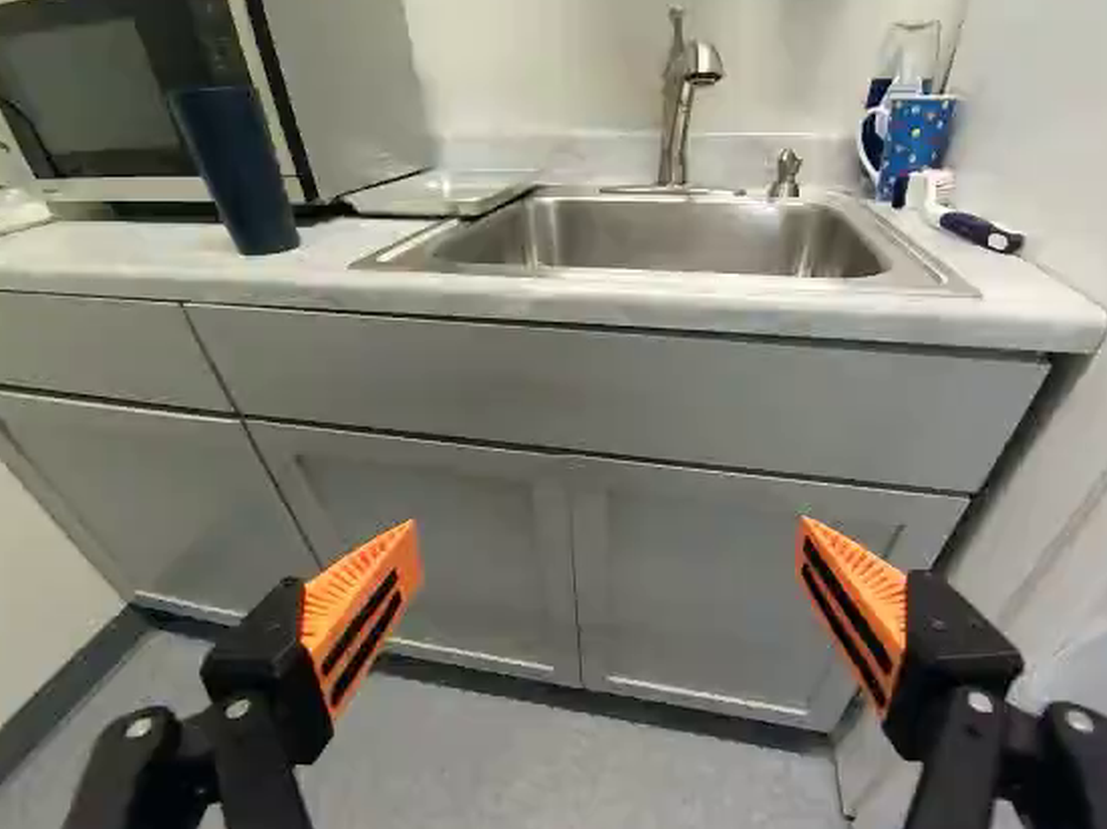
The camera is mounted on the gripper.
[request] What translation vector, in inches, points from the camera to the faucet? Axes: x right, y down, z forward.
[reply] (4.6, -18.2, 24.0)
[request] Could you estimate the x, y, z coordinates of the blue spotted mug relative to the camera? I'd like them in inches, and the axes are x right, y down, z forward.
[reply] (18.0, -17.6, 27.4)
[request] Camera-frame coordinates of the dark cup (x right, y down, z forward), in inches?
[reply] (-15.7, -12.6, 19.2)
